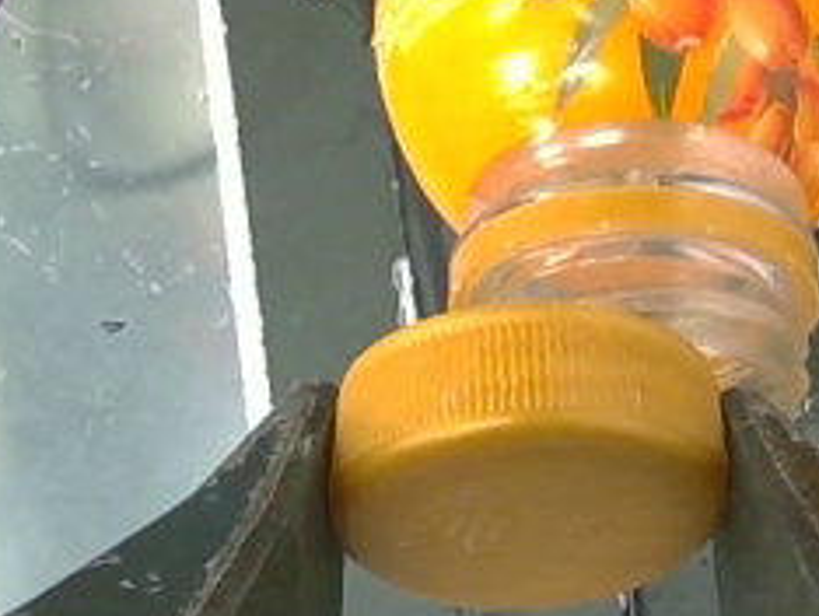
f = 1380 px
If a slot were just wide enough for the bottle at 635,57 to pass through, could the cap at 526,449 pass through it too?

yes

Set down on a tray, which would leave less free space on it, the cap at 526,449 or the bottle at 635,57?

the bottle

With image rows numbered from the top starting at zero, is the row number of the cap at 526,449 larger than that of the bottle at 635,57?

yes

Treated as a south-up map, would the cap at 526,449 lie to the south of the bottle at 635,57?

no

